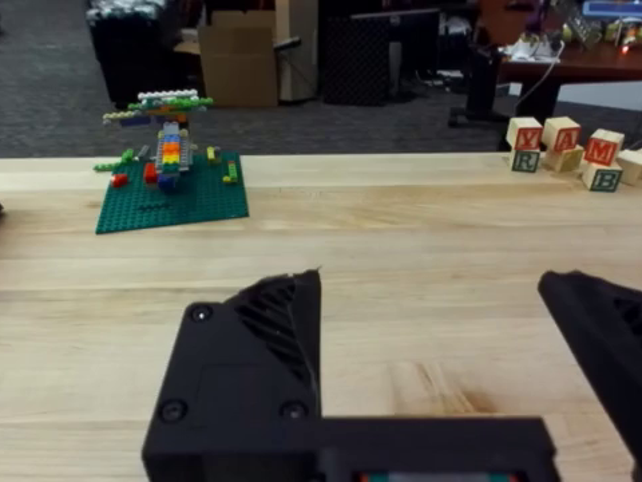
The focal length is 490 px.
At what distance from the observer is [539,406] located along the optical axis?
340mm

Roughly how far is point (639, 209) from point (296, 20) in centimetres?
282.8

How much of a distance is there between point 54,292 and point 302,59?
297.8 cm

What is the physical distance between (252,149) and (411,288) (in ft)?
7.915

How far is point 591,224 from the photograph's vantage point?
0.526 m

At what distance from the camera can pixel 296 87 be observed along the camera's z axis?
323.4cm

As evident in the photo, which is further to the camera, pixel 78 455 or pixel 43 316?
pixel 43 316

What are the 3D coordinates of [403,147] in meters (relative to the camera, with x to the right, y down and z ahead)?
(0.460, -0.519, 2.725)

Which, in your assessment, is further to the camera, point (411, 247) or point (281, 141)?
point (281, 141)

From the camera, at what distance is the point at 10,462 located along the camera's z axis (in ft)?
1.017

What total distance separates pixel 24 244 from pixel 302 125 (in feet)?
8.583

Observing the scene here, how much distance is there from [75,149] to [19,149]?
1.063 feet

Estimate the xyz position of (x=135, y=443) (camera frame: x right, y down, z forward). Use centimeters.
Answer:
(-12.2, 13.4, 32.0)

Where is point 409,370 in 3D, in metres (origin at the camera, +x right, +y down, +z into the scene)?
(0.067, 0.098, 0.368)

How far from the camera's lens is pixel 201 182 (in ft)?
1.967

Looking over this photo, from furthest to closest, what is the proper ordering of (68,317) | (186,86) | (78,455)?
(186,86)
(68,317)
(78,455)

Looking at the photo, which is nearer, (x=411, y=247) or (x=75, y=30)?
(x=411, y=247)

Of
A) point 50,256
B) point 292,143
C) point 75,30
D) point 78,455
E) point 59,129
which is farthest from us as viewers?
point 75,30

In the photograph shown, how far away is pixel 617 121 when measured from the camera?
108.46 inches

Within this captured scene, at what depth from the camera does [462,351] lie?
38.2 cm

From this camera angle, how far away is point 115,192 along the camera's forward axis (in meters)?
0.584

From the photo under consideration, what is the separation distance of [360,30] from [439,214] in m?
2.777

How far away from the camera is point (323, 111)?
3176 millimetres
